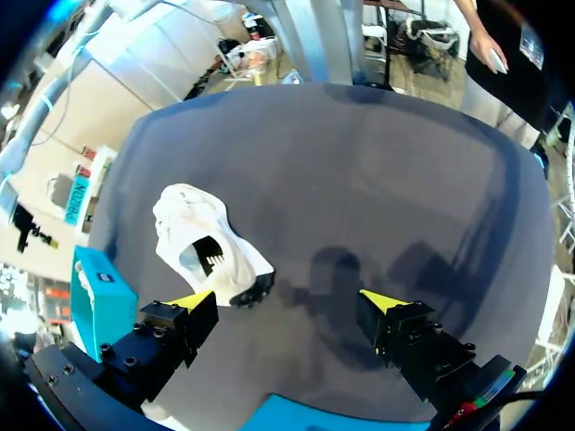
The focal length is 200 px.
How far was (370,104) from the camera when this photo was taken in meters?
0.33

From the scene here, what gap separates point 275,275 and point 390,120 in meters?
0.36

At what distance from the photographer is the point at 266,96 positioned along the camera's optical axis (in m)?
0.42

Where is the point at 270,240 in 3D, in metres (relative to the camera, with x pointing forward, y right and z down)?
(0.313, -0.028, 0.040)

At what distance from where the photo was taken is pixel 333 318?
250mm

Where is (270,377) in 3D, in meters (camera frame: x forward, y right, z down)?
(0.241, -0.029, 0.268)

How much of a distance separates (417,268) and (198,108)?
679mm

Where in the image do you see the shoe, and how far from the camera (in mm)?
(207, 247), 293 mm

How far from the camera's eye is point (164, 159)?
48.1 cm

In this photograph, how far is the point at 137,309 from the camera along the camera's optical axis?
14.35 inches

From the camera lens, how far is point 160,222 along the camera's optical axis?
26.0cm

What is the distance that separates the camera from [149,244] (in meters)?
0.40

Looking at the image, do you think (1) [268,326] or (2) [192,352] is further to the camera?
(1) [268,326]

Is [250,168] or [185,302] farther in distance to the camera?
[250,168]

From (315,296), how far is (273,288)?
6.7 centimetres

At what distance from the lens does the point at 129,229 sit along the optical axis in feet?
1.50

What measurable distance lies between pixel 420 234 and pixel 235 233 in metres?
0.31

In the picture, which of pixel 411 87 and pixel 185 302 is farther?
pixel 411 87
